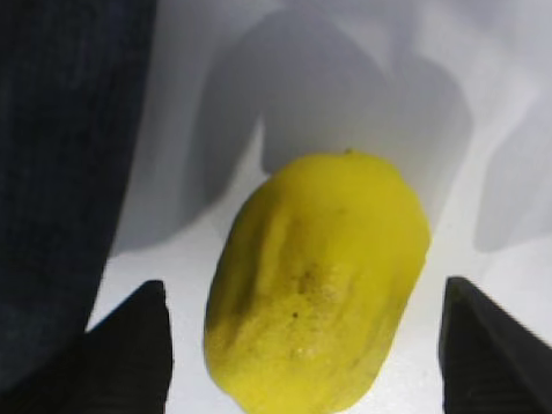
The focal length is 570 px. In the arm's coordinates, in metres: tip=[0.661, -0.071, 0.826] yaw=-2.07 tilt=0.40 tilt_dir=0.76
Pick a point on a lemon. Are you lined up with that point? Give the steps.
Lemon: pixel (315, 305)
Going straight down, the gripper lands at: (301, 317)
Offset right in the image ≈ 0.004 m
Offset up in the image ≈ 0.006 m
Image right, in the arm's axes = (cos(yaw), sin(yaw)) = (cos(-2.07), sin(-2.07)) = (-0.479, -0.878)
Image up, in the arm's axes = (-sin(yaw), cos(yaw)) = (0.878, -0.479)
Move = offset right × image right + offset up × image up = 0.004 × (-0.479, -0.878) + 0.006 × (0.878, -0.479) = (0.003, -0.006) m
Target = tip + move = (0.661, -0.071) + (0.003, -0.006) = (0.664, -0.077) m
Length of the move = √(0.003² + (-0.006)²) = 0.007 m
Lined up (within 0.02 m)? 0.007 < 0.02, so yes
